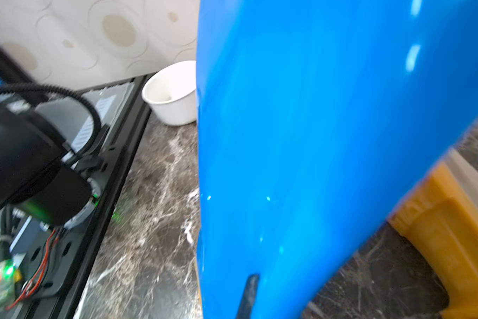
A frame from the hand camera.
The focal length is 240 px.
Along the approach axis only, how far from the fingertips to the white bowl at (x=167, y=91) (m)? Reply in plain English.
For the fingertips to be even with the white bowl at (x=167, y=91), the arm must advance 0.351 m.

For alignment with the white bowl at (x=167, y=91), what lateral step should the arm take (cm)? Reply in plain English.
The left/right gap between the gripper fingers and the white bowl at (x=167, y=91) measures 17.7 cm to the left.

